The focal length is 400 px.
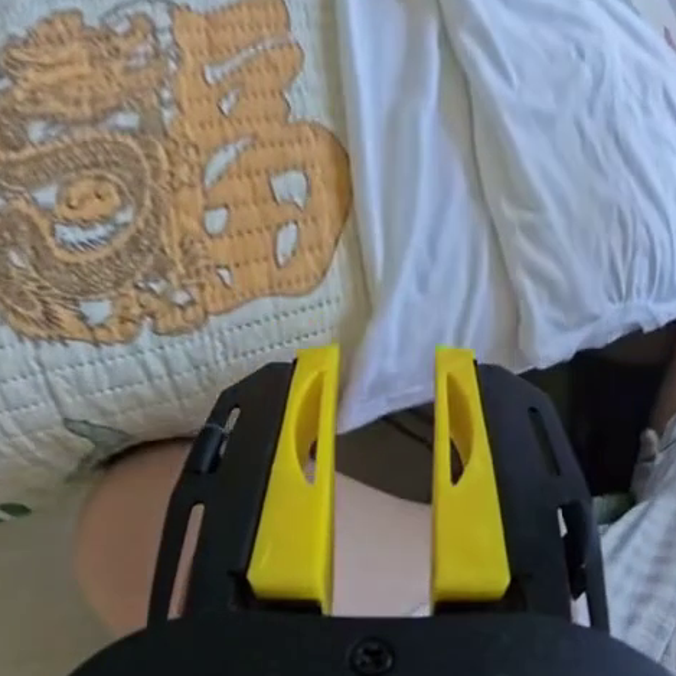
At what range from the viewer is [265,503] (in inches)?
2.94

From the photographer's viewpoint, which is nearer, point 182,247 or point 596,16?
point 182,247

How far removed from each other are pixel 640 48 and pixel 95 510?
585mm

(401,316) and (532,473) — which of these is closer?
(532,473)

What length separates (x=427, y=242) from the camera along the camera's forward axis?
0.200 meters

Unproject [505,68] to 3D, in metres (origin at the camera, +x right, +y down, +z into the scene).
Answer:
(0.101, -0.172, 0.208)

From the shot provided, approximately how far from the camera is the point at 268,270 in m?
0.174

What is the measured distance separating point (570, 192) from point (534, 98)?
0.226 feet

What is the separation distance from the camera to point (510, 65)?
0.210 meters

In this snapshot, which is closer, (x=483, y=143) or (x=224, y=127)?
(x=224, y=127)

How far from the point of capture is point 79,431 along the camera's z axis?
0.530 feet

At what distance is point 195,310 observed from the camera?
16.4 cm

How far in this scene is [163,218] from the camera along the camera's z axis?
0.155m

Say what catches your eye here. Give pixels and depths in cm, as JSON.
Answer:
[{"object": "patterned bedspread", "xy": [120, 169], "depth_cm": 14.6}, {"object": "white t-shirt", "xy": [538, 123], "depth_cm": 22.1}]

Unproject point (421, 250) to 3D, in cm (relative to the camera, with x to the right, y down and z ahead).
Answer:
(4.2, -4.5, 19.9)

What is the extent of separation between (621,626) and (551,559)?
264 mm

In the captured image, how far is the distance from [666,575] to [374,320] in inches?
11.51

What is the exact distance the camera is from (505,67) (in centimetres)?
20.8
